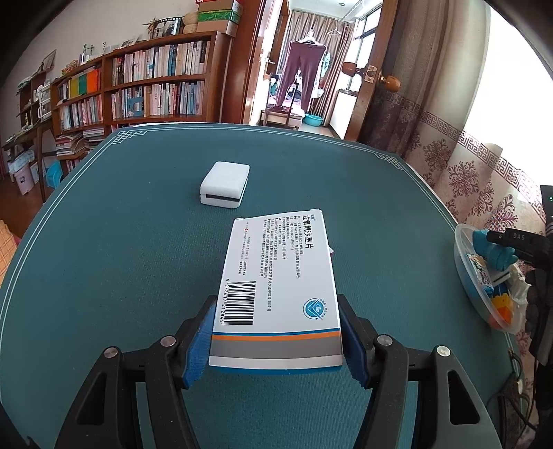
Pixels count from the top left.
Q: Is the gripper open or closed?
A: The gripper is open, with its two fingers spread apart.
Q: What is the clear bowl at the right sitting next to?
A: The patterned curtain
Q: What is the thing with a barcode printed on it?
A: A white box with printed text
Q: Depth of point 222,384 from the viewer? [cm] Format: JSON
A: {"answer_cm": 11.9}
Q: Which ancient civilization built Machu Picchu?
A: The Inca
